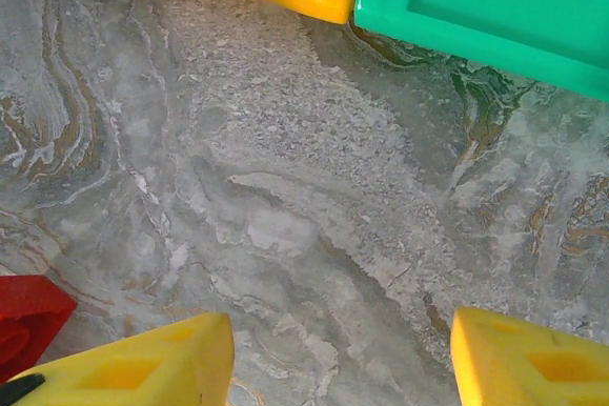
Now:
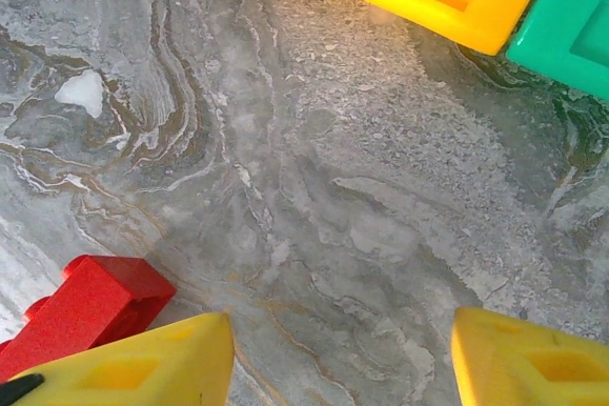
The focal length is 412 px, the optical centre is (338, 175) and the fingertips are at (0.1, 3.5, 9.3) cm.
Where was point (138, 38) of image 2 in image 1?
[30, 52]
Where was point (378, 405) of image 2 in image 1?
[282, 403]
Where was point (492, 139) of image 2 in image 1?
[389, 120]
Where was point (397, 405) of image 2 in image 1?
[301, 402]
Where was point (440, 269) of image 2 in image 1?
[340, 260]
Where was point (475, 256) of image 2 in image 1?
[376, 242]
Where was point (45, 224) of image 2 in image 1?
out of view
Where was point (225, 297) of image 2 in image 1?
[126, 306]
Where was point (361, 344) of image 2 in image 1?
[263, 343]
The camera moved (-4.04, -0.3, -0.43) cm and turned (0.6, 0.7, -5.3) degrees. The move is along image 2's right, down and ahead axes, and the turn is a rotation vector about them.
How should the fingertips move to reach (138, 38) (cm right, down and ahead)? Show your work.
In image 1: (30, 52)
Lens distortion: small
With the camera's turn undone = (30, 52) rotated by (-0.6, -0.7, 5.3) degrees = (36, 27)
Shift in x = 36 - 138 = -102 px
Pixels from centre = 36 - 338 = -302 px
Depth = (focal length × move right - pixels from centre × move ahead) / shift = (412 × (-4.04) - (-302) × (-0.43)) / (-102) = (-1664.48 - 129.86) / (-102) = -1794.34 / (-102) = 17.6 cm
Right of the camera = (x - centre x) × depth / focal length = (138 - 338) × 17.6 / 412 = -8.5 cm
Down from the camera = (y - centre y) × depth / focal length = (38 - 175) × 17.6 / 412 = -5.9 cm
From the fingertips = (right, down, depth) - fingertips = (-8.5, -5.9, 17.6) - (0.1, 3.5, 9.3) = (-8.6, -9.4, 8.3) cm
Between the fingers? no
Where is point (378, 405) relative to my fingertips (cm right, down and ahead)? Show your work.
In image 1: (282, 403)
Lens distortion: small
With the camera's turn undone = (282, 403) rotated by (-0.6, -0.7, 5.3) degrees = (255, 403)
Shift in x = 255 - 378 = -123 px
Pixels from centre = 255 - 338 = -83 px
Depth = (focal length × move right - pixels from centre × move ahead) / shift = (412 × (-4.04) - (-83) × (-0.43)) / (-123) = (-1664.48 - 35.69) / (-123) = -1700.17 / (-123) = 13.8 cm
Right of the camera = (x - centre x) × depth / focal length = (378 - 338) × 13.8 / 412 = 1.3 cm
Down from the camera = (y - centre y) × depth / focal length = (405 - 175) × 13.8 / 412 = 7.7 cm
From the fingertips = (right, down, depth) - fingertips = (1.3, 7.7, 13.8) - (0.1, 3.5, 9.3) = (1.2, 4.2, 4.5) cm
Between the fingers? no
